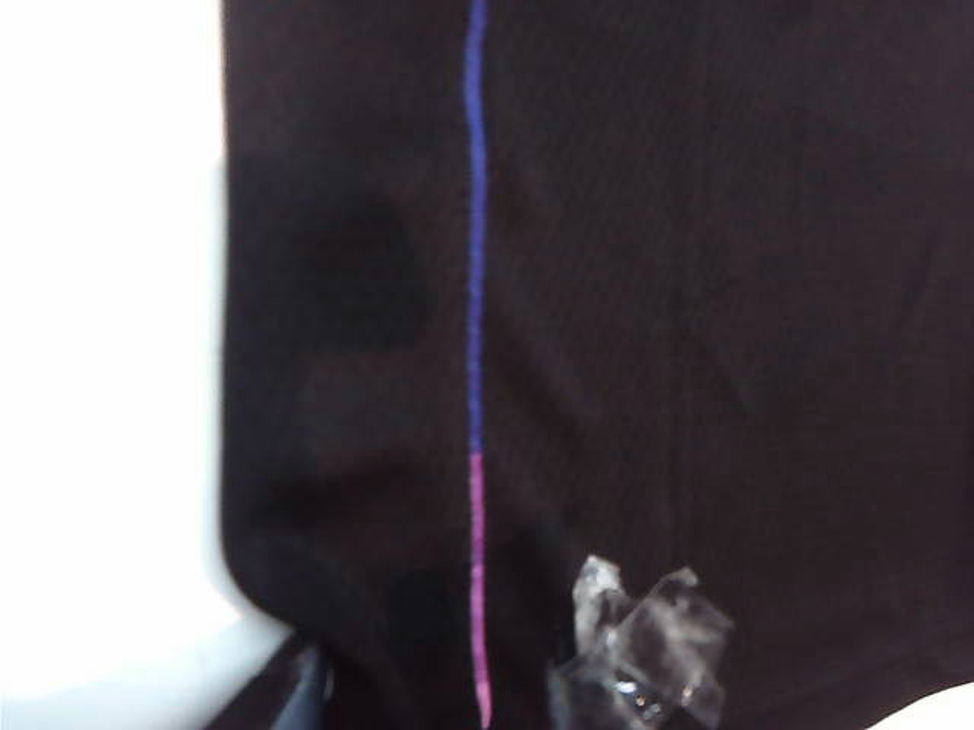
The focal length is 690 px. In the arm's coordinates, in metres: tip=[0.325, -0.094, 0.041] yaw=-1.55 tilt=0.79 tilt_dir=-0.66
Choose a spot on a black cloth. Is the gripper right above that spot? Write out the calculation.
Black cloth: at (728, 338)
Where the gripper would land: (384, 614)
Offset right in the picture ≈ 0.080 m
Offset up in the picture ≈ 0.050 m
Picture right, in the arm's axes = (cos(yaw), sin(yaw)) = (cos(-1.55), sin(-1.55)) = (0.021, -1.000)
Picture up, in the arm's axes = (-sin(yaw), cos(yaw)) = (1.000, 0.021)
Move = offset right × picture right + offset up × picture up = 0.080 × (0.021, -1.000) + 0.050 × (1.000, 0.021) = (0.052, -0.079) m
Target = tip + move = (0.325, -0.094) + (0.052, -0.079) = (0.377, -0.173) m
Length of the move = √(0.052² + (-0.079)²) = 0.095 m
Lined up (within 0.02 m)? 0.095 ≥ 0.02, so no
